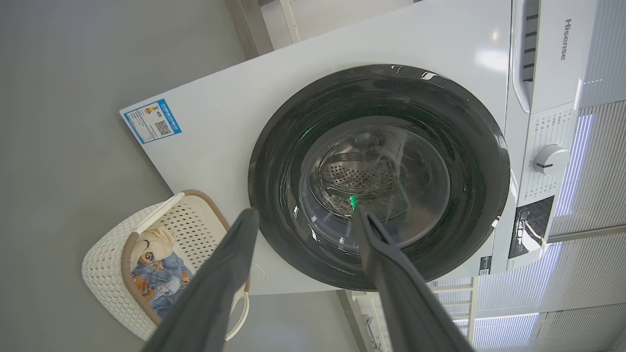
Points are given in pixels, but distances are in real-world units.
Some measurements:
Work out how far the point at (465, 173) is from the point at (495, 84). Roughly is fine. 14 centimetres
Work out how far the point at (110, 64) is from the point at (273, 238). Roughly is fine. 49 centimetres
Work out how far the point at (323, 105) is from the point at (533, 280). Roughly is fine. 223 centimetres
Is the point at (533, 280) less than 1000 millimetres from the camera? No
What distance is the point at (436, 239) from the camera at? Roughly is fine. 48 centimetres
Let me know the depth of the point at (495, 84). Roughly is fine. 35 centimetres
